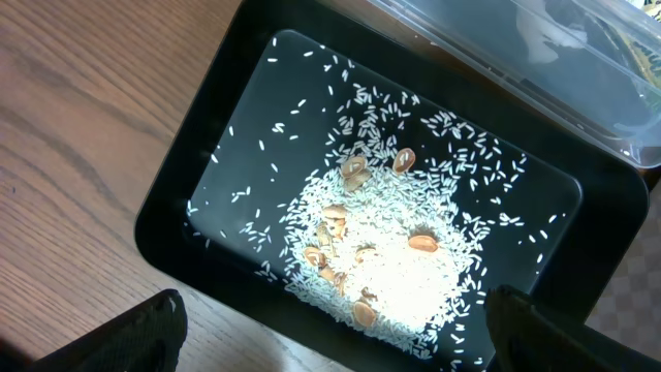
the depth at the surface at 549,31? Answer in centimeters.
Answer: 18.4 cm
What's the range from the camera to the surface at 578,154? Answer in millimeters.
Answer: 216 mm
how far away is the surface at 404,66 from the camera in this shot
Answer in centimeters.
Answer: 22.0 cm
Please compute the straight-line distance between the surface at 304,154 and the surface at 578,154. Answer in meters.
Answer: 0.181 m
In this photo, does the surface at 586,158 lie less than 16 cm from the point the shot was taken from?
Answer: no
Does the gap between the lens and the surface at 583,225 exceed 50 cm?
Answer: no
